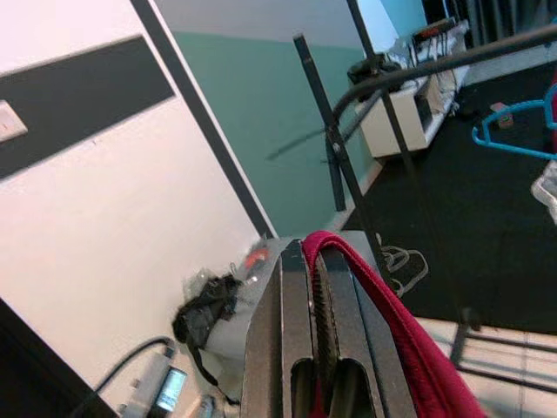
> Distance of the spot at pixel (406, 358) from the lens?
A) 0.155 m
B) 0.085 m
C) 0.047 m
B
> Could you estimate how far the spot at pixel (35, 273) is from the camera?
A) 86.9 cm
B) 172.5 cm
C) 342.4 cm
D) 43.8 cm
A
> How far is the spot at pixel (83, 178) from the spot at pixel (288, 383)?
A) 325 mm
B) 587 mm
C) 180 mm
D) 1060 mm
D
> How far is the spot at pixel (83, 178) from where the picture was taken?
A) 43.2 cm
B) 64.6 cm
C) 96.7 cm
C
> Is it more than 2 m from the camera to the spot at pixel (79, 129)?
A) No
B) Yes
A
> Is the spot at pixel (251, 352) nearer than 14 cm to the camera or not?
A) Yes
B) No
A
